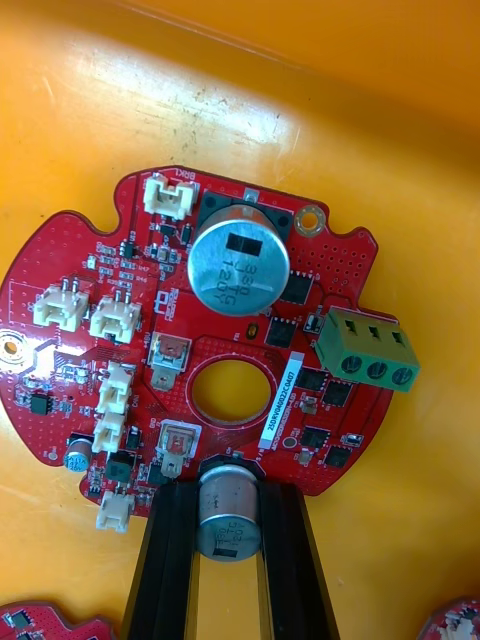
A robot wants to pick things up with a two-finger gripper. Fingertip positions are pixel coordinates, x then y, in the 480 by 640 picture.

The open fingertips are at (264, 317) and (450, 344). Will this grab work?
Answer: No

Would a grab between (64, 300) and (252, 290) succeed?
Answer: No

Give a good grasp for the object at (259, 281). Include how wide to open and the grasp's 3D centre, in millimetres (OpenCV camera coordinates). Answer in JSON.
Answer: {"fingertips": [[138, 244], [338, 266]], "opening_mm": 40, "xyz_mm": [2, -11, 78]}

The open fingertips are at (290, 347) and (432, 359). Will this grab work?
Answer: Yes

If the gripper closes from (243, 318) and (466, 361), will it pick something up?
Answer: No

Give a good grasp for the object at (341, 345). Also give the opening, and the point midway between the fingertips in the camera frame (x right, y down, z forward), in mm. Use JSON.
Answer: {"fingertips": [[341, 406], [387, 272]], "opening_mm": 32, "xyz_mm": [28, 7, 83]}

